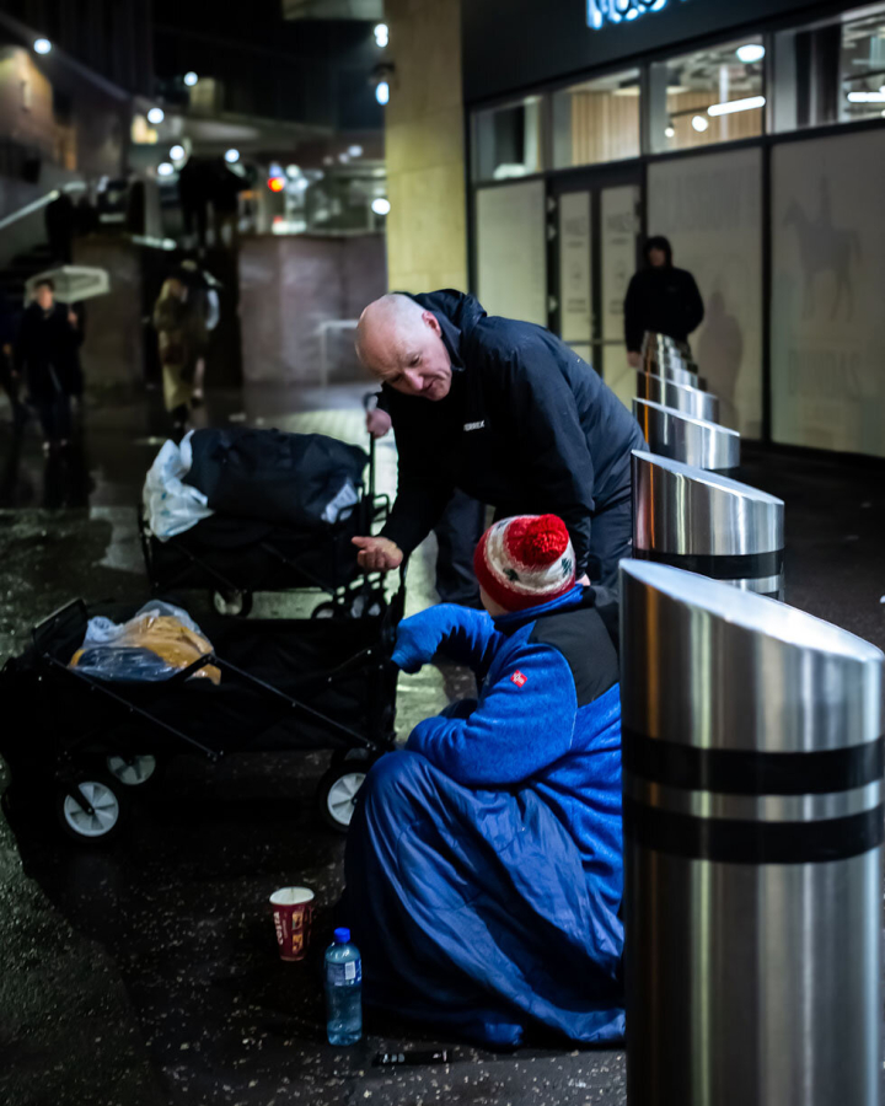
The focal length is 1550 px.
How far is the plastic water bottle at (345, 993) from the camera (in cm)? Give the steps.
Edges: (342, 927), (344, 1045)
Real span ≈ 27.2 cm
Apparent span = √((344 - 342)² + (1045 - 927)²) = 118 px
Distance from the camera = focal length · real span / apparent span = 1550 · 27.2 / 118 = 357.3 cm
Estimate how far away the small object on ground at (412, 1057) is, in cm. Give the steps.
Edges: (372, 1060), (452, 1055)
Real span ≈ 18.0 cm
Apparent span = √((452 - 372)² + (1060 - 1055)²) = 80 px
Distance from the camera = focal length · real span / apparent span = 1550 · 18.0 / 80 = 348.8 cm
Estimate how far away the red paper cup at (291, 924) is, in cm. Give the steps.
Edges: (293, 886), (285, 961)
Real span ≈ 19.6 cm
Apparent span = √((293 - 285)² + (961 - 886)²) = 75 px
Distance from the camera = focal length · real span / apparent span = 1550 · 19.6 / 75 = 405.1 cm
